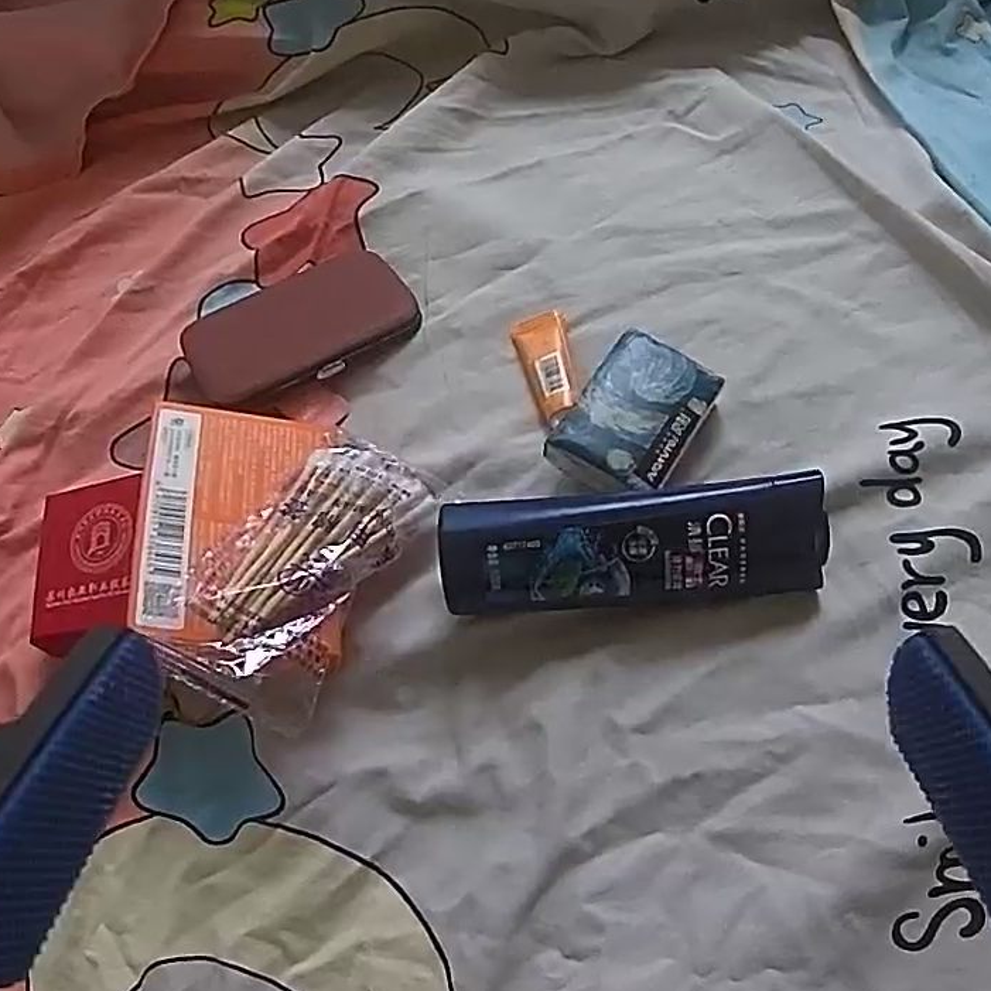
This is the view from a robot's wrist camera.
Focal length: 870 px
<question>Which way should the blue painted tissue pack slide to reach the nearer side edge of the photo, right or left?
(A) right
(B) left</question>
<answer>(A) right</answer>
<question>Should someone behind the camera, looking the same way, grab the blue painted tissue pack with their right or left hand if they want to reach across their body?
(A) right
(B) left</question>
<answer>(B) left</answer>
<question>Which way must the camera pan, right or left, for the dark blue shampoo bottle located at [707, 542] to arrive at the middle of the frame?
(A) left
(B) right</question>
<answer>(B) right</answer>
